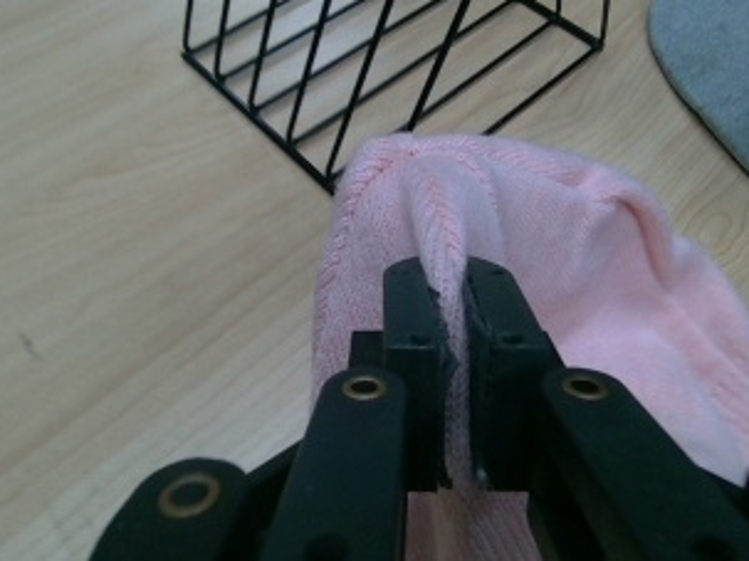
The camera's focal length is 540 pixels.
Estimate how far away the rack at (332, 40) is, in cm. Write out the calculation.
Real size ≈ 19.0 cm
Opposite edges: (213, 84), (554, 84)
Apparent size = 554 − 213 = 341 px
Depth = focal length × real size ÷ apparent size = 540 × 19.0 ÷ 341 = 30.1 cm
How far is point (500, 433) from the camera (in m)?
0.081
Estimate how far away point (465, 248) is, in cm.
11.5
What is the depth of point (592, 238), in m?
0.174
